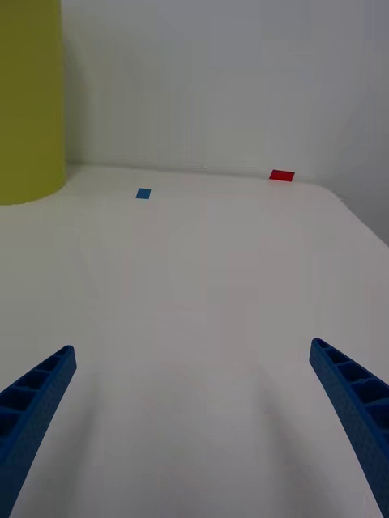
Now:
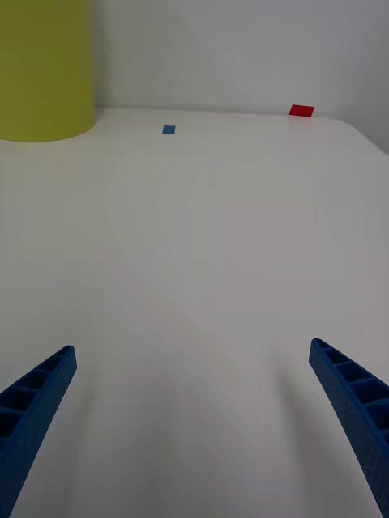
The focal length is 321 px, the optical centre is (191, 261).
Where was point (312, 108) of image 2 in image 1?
[292, 174]
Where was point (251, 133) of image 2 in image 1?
[230, 198]
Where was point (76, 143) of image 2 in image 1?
[41, 206]
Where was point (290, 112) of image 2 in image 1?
[270, 177]
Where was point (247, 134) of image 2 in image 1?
[226, 200]
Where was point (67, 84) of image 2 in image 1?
[35, 146]
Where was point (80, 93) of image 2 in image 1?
[49, 154]
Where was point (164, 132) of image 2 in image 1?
[138, 195]
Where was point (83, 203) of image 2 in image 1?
[35, 285]
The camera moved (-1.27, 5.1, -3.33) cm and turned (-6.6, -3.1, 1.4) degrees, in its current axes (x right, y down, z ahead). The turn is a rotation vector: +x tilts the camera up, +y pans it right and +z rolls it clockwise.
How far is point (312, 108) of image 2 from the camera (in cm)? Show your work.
Match in image 1: (292, 174)
Lens distortion: small
Without the rotation = (292, 174) rotated by (6.6, 3.1, -1.4) degrees = (313, 128)
Disparity in y = 128 - 108 = 20 px
Pixels from centre = 128 - 261 = -133 px
Depth = (focal length * move down - pixels from centre * move ahead) / disparity = (321 * 5.1 - (-133) * (-3.33)) / 20 = (1637.1 - 442.89) / 20 = 1194.21 / 20 = 59.7 cm
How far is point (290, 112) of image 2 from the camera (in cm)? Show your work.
Match in image 1: (270, 177)
Lens distortion: small
Without the rotation = (270, 177) rotated by (6.6, 3.1, -1.4) degrees = (290, 132)
Disparity in y = 132 - 112 = 20 px
Pixels from centre = 132 - 261 = -129 px
Depth = (focal length * move down - pixels from centre * move ahead) / disparity = (321 * 5.1 - (-129) * (-3.33)) / 20 = (1637.1 - 429.57) / 20 = 1207.53 / 20 = 60.4 cm
